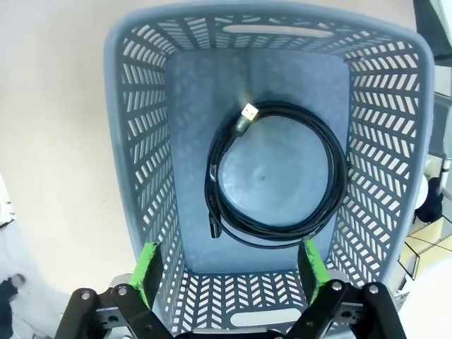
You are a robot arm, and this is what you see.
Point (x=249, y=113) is 3cm above the table.
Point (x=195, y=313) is 7cm above the table.
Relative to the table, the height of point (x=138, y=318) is 22cm.
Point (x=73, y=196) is 0cm above the table.
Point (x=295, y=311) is 8cm above the table.
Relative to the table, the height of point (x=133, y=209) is 12cm.
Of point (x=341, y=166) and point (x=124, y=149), point (x=124, y=149) is higher.
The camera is 27cm above the table.
